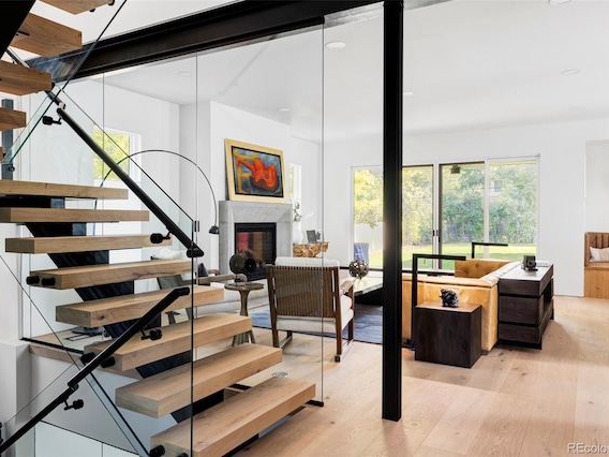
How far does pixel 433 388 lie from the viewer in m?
3.40

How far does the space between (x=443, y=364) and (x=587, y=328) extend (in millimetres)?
2307

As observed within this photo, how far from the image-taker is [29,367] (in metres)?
4.20

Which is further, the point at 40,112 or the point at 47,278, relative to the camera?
the point at 40,112

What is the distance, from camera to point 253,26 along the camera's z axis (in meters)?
3.18

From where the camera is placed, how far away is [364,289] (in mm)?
5302

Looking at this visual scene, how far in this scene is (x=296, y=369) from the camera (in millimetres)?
3212

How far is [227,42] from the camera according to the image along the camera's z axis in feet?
11.0

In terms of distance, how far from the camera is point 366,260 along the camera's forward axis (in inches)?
365

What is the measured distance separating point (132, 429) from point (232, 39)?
101 inches

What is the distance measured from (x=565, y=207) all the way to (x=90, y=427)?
7.21 meters

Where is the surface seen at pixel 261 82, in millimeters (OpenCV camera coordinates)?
(-314, -1055, 3390)

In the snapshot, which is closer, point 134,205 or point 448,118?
point 134,205

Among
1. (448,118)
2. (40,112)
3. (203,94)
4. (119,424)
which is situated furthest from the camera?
(448,118)

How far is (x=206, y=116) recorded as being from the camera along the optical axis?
3541 mm

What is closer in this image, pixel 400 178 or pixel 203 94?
pixel 400 178

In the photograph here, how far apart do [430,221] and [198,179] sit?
229 inches

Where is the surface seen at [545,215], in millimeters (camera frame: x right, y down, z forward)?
(3833, -214, 7602)

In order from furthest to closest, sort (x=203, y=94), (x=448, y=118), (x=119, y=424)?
(x=448, y=118)
(x=203, y=94)
(x=119, y=424)

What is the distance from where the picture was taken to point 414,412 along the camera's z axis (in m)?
2.99

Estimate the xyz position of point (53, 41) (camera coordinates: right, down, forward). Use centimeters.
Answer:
(-147, -109, 271)

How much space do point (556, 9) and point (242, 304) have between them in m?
3.07

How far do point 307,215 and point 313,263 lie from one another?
1.10 ft
